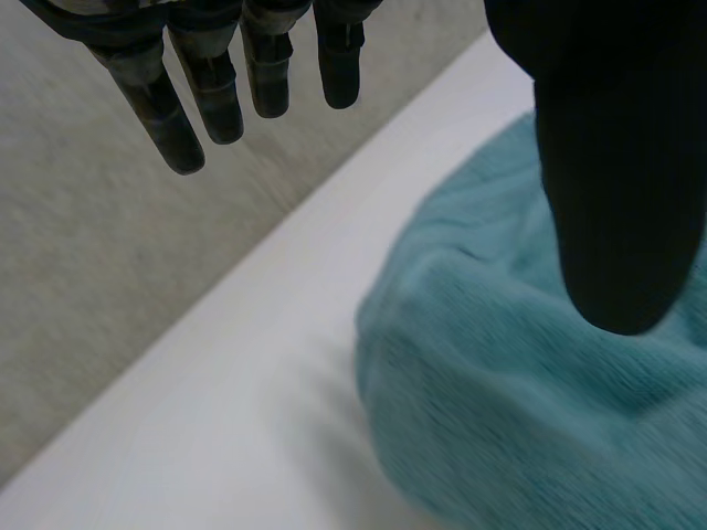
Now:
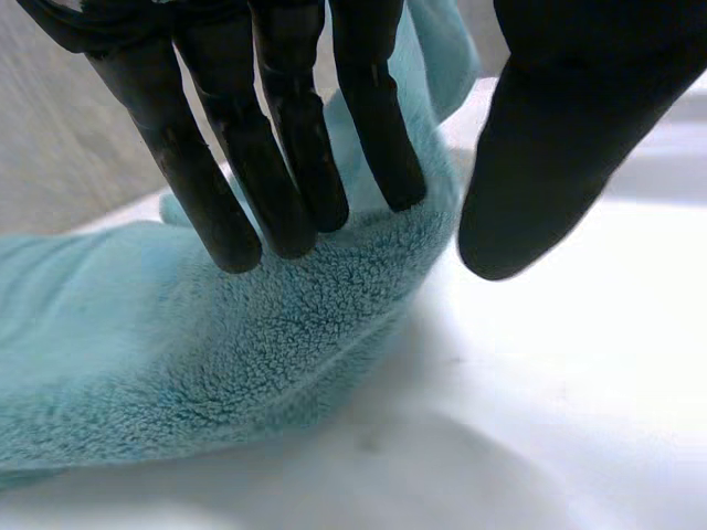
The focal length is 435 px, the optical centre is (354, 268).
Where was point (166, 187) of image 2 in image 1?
[331, 174]
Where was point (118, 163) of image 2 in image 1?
[287, 162]
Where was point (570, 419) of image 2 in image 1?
out of view
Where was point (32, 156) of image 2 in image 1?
[216, 174]
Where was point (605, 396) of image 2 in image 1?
out of view
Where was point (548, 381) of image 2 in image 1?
out of view
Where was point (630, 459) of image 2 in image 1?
out of view
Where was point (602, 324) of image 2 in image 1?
out of view
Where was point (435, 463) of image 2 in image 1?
out of view
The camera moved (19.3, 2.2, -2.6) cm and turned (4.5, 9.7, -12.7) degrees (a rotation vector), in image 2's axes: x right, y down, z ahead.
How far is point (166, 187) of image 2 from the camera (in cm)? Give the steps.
In image 1: (331, 174)
Lens distortion: small
Without the rotation = (331, 174) rotated by (-4.5, -9.7, 12.7) degrees = (275, 197)
Shift in x = 275 - 166 = 109 px
Pixels from centre = 275 - 354 = -79 px
Depth = (focal length · move right - pixels from centre · move ahead) / shift = (435 · 19.3 - (-79) · (-2.6)) / 109 = (8395.5 - 205.4) / 109 = 8190.1 / 109 = 75.1 cm
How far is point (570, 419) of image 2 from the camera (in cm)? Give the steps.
In image 1: out of view, so can't triangulate
Depth by eye ≈ 21.4 cm
